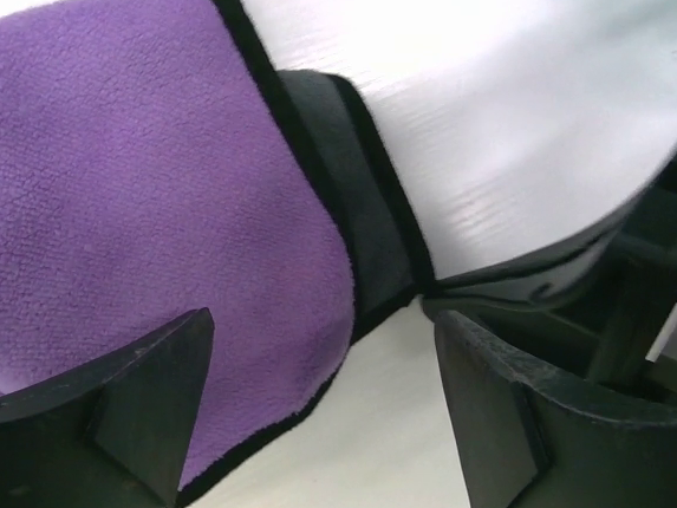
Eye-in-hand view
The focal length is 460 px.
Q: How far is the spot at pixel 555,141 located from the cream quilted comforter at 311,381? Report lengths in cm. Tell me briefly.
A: I don't see any cream quilted comforter in this image.
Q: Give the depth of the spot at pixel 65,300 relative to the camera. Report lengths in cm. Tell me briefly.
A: That's 14.1 cm.
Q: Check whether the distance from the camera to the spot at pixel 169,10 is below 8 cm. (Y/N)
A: N
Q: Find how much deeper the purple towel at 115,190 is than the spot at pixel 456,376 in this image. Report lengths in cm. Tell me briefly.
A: Something like 2.3 cm.
